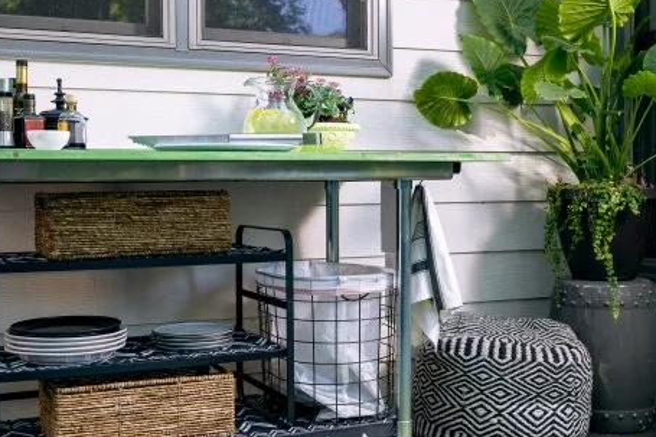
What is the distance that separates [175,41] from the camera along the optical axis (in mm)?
2867

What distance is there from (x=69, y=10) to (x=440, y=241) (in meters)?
1.27

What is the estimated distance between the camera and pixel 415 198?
2653mm

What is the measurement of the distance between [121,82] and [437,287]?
43.2 inches

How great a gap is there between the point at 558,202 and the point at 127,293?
1452 mm

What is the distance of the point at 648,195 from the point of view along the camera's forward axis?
319 cm

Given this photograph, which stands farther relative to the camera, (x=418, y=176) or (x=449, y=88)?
(x=449, y=88)

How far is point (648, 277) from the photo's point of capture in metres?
3.49

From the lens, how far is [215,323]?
8.87 feet

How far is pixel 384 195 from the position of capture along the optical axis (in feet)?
9.15

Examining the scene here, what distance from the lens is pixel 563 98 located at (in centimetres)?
309

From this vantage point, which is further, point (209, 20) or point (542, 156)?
point (542, 156)

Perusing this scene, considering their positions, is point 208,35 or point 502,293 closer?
point 208,35

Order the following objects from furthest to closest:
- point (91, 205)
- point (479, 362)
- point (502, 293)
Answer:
point (502, 293) > point (479, 362) > point (91, 205)

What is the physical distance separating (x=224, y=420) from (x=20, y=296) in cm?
74

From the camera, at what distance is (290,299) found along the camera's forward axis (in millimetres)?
2506

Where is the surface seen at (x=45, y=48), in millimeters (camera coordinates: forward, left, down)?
(2703, 809, -487)

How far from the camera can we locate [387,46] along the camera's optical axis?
3.18m

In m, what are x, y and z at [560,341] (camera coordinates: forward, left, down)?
(2.91, -0.70, 0.37)

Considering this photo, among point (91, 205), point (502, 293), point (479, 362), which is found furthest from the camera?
point (502, 293)

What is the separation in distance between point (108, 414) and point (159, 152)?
0.67 metres

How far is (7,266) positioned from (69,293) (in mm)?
560

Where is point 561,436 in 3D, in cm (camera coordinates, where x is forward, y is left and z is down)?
(284, -69, 64)
